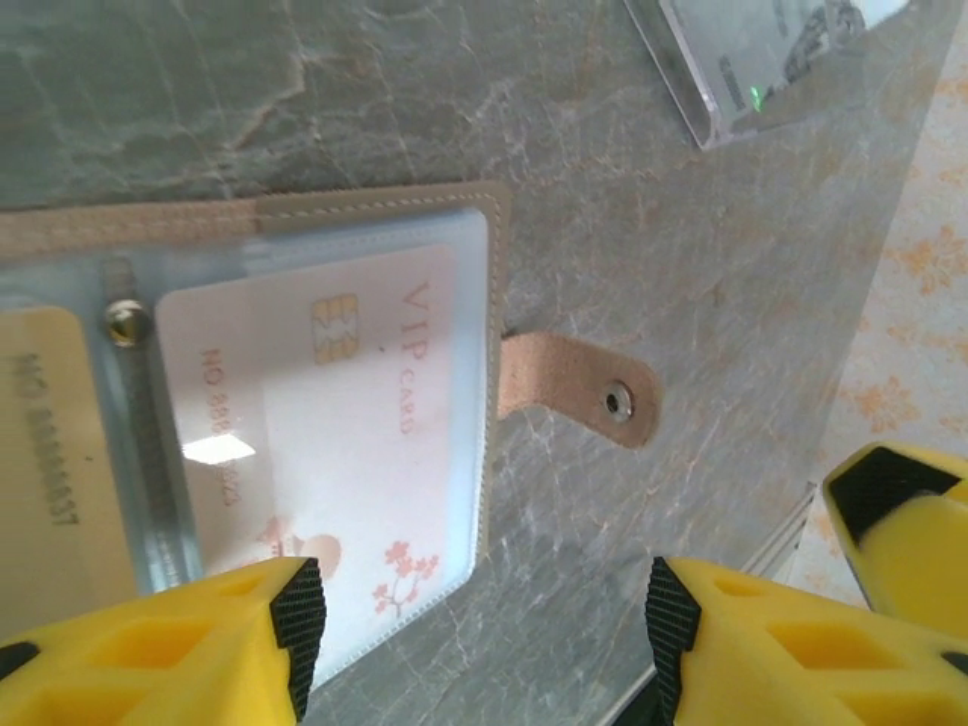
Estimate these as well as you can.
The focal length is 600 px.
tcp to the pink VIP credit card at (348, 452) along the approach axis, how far Still 2.4 centimetres.
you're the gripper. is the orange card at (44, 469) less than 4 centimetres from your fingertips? No
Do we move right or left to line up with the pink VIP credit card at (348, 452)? Left, no doubt.
